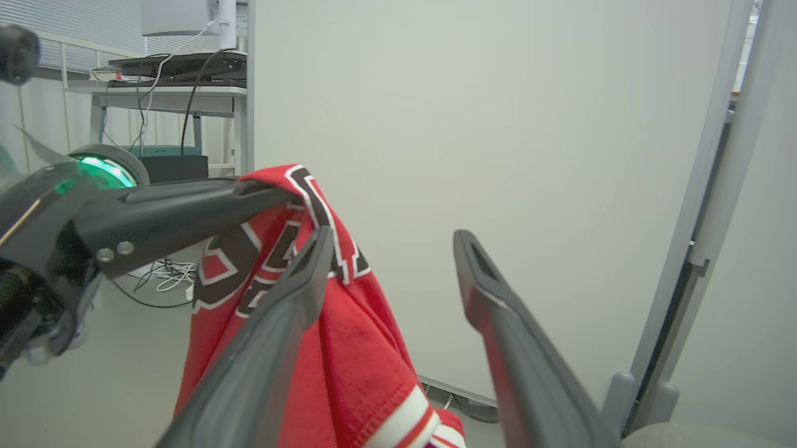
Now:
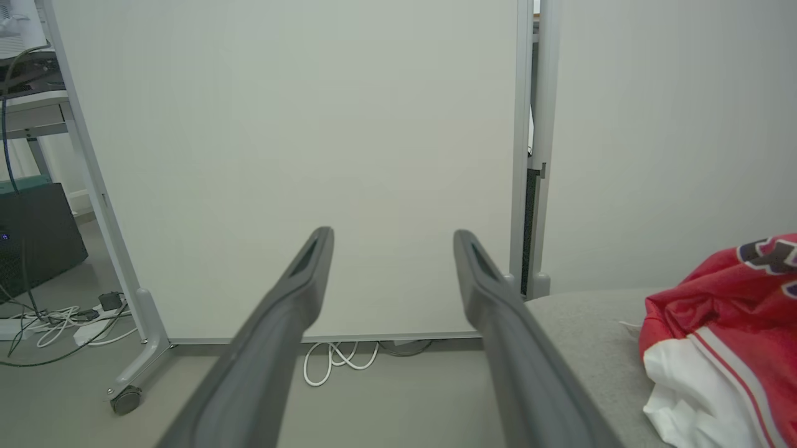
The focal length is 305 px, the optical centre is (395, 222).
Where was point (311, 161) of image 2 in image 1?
[439, 196]
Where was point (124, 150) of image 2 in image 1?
[278, 149]
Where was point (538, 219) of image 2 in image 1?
[683, 321]
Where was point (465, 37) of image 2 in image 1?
[644, 105]
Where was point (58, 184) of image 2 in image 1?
[205, 157]
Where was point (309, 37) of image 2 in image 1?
[472, 79]
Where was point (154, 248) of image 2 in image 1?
hidden
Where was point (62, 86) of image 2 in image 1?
[243, 84]
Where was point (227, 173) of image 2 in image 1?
[358, 189]
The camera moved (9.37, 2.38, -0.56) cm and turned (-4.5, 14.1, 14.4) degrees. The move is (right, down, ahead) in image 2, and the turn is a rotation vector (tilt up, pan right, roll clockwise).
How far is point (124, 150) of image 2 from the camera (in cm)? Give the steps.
Match in image 1: (278, 149)
Lens distortion: too large to triangulate
Depth ≈ 67.6 cm
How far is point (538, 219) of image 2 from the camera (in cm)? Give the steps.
Match in image 1: (683, 321)
Lens distortion: too large to triangulate
Depth ≈ 67.4 cm
